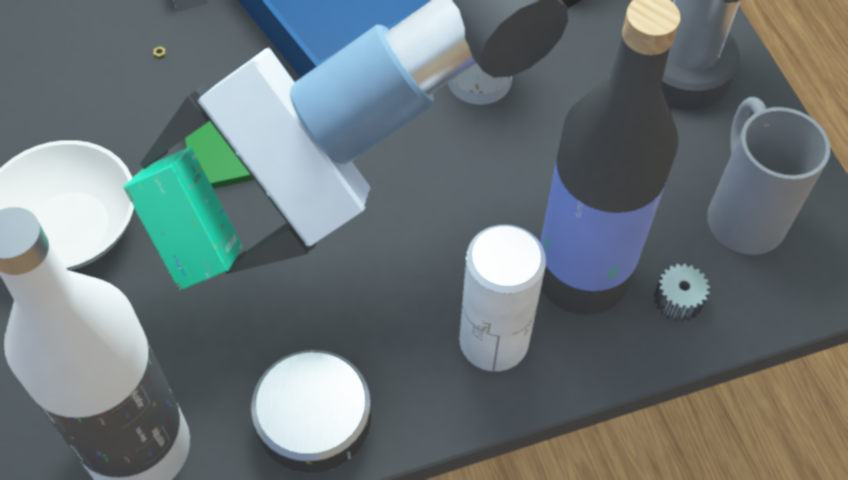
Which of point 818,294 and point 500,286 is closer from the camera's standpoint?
point 500,286

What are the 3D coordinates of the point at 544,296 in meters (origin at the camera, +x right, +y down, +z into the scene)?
(0.095, 0.045, 0.875)

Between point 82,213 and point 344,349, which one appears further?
point 82,213

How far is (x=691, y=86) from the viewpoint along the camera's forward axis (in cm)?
94.3

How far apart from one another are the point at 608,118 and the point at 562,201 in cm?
9.2

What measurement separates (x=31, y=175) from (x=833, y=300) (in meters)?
0.654

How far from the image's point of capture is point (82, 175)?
0.914m

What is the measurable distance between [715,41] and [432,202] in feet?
0.889

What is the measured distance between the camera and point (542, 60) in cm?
99.9

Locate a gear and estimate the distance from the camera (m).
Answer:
[681, 292], 0.851 m

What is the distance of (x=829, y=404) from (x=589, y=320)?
991mm

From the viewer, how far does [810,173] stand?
31.70 inches

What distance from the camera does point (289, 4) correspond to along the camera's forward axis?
1.026 metres

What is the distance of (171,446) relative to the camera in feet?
2.510

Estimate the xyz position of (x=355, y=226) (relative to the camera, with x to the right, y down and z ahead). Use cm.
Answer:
(-5.6, -1.1, 90.7)

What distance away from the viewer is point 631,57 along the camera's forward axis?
2.111 ft

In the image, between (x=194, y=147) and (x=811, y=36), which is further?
(x=811, y=36)

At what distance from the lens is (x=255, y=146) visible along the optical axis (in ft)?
2.405
